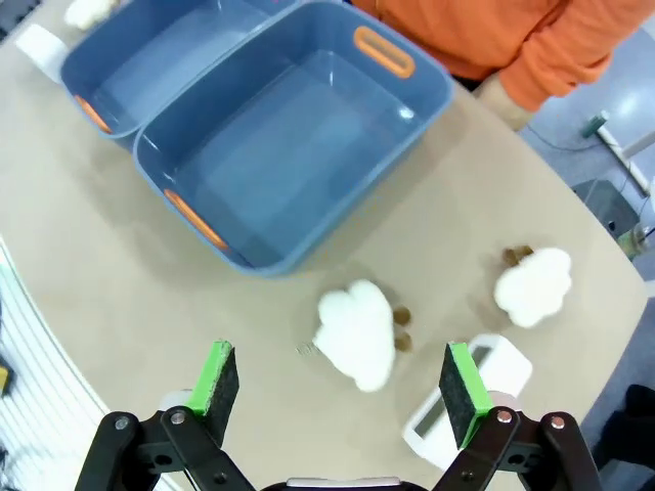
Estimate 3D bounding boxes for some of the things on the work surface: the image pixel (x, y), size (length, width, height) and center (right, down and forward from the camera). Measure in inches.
1. white plush toy: [531, 291]; [4.0, 2.7, 1.6]; [9.1, 1.8, 14.5] in

